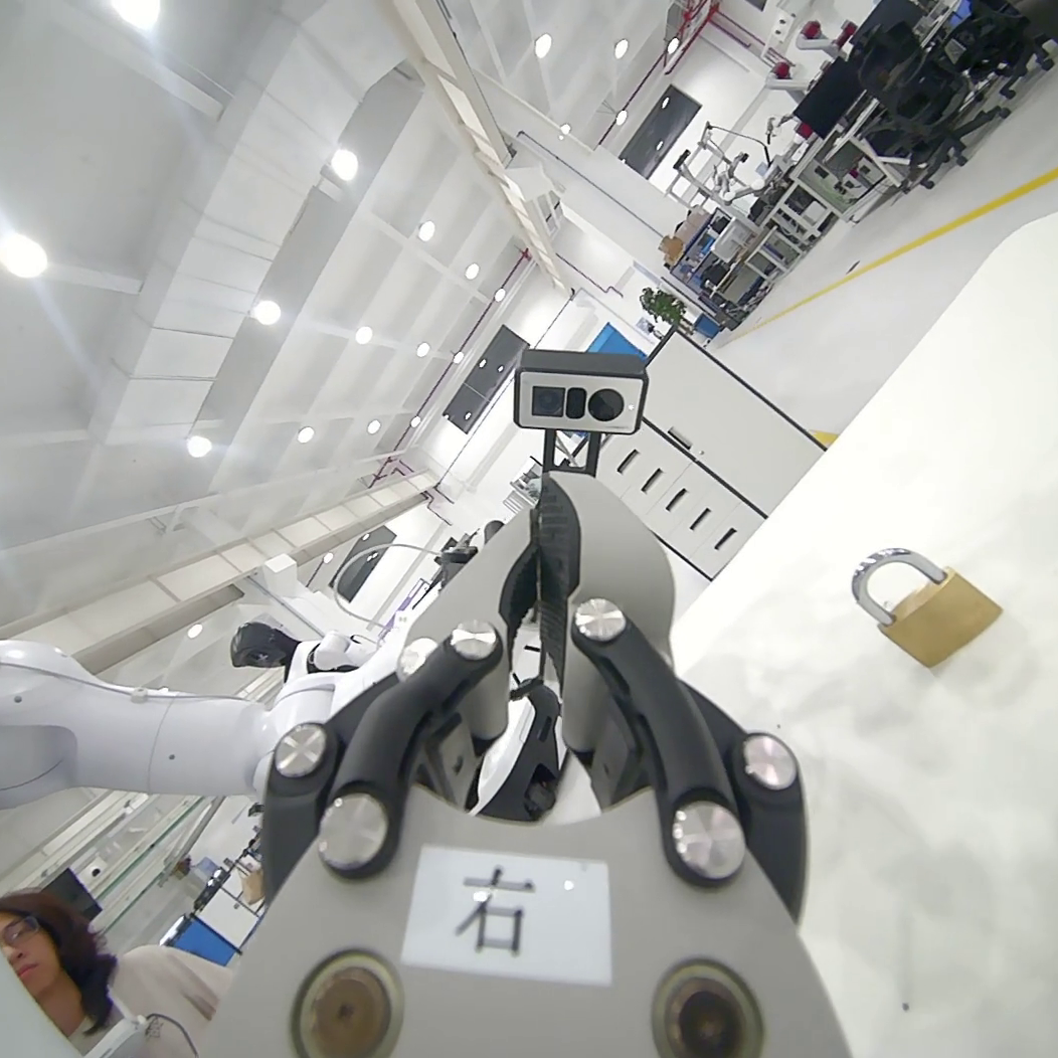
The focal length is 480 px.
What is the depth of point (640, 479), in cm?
206.5
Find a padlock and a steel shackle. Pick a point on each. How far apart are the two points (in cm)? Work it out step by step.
Padlock: at (941, 618), depth ≈ 22.0 cm
Steel shackle: at (896, 554), depth ≈ 22.1 cm
Difference in the image plane ≈ 3.9 cm
Depth difference = 22.1 - 22.0 = 0.1 cm
Straight-line distance = √(difference in the image plane² + depth difference²) = √(3.9² + 0.1²) = 3.9 cm
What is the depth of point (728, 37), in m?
5.297
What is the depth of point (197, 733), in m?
0.406
